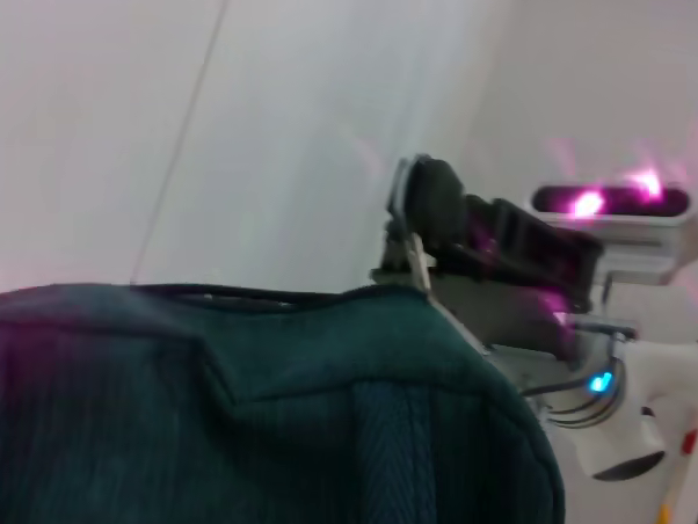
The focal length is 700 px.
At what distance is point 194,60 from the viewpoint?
0.606m

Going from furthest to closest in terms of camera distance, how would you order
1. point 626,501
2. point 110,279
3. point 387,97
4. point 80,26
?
point 626,501 > point 387,97 > point 110,279 > point 80,26

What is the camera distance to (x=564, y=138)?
1.449 metres

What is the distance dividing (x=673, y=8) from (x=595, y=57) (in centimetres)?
17.2

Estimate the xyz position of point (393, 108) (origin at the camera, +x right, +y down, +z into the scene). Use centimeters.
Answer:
(6.7, -23.2, 106.8)

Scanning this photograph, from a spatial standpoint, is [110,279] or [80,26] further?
[110,279]

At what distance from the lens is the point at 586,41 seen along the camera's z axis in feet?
4.828

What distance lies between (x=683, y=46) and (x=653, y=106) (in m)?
0.131

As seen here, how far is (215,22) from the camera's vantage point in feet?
2.025

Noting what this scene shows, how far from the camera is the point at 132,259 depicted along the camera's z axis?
0.618 meters

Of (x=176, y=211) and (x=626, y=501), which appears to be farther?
(x=626, y=501)

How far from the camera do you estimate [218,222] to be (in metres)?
0.726

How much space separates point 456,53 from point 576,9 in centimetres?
38.9

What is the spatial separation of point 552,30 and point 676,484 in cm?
93.5

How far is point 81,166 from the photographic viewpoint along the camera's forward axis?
0.528 m

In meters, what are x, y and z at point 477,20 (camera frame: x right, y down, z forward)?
(0.237, -0.448, 1.325)

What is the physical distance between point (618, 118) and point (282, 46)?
927mm

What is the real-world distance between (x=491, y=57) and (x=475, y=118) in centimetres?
12.7

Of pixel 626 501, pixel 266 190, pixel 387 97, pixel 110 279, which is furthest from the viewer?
pixel 626 501

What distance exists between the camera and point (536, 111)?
1.474m

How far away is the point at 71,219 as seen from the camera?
0.536 m

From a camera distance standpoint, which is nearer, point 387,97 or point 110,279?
point 110,279

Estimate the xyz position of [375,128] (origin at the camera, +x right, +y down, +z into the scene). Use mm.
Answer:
(38, -194, 1024)
